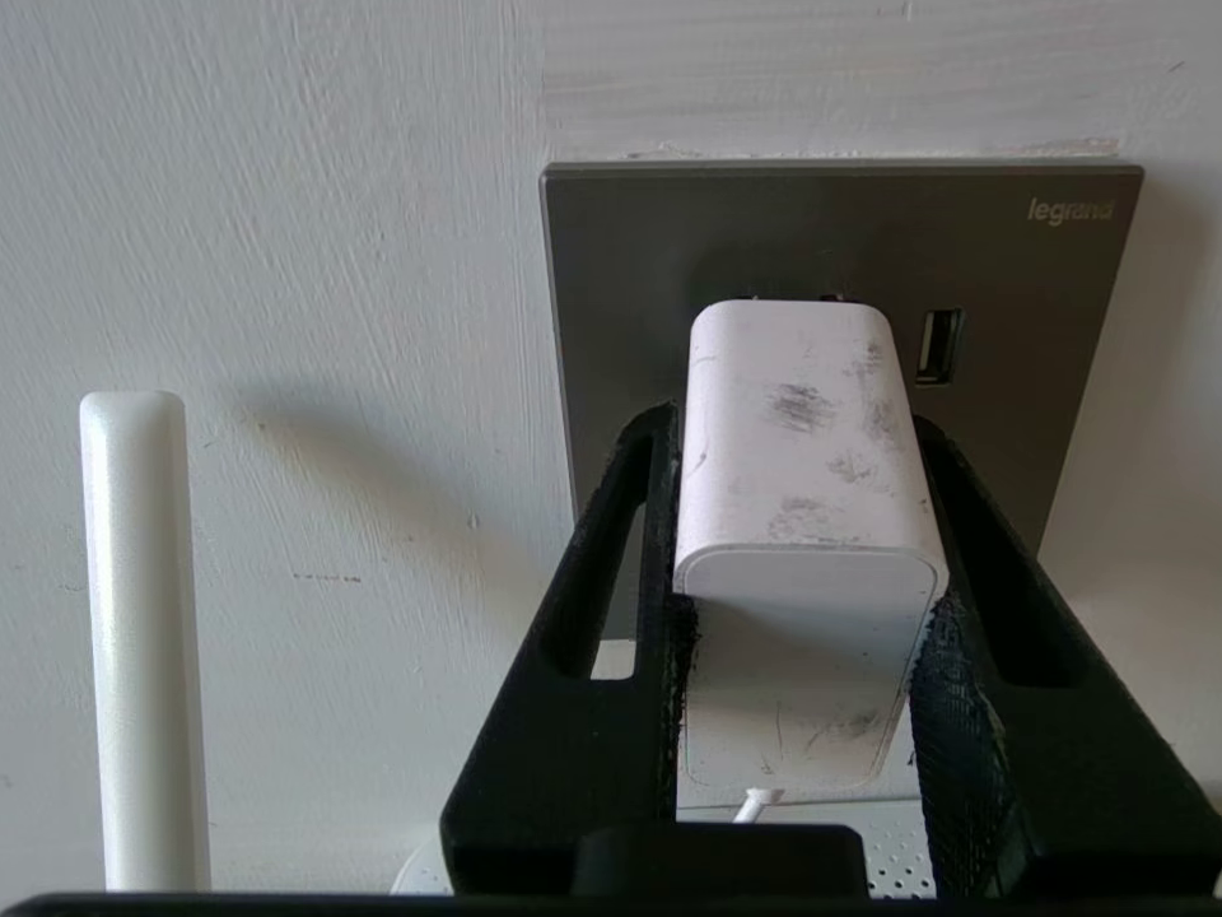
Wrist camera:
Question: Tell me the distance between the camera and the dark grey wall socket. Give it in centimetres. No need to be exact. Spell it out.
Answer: twelve centimetres

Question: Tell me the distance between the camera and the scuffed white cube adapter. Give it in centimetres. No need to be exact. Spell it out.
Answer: nine centimetres

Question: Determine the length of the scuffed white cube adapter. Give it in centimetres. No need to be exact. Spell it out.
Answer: seven centimetres

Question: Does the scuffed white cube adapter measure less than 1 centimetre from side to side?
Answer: nope

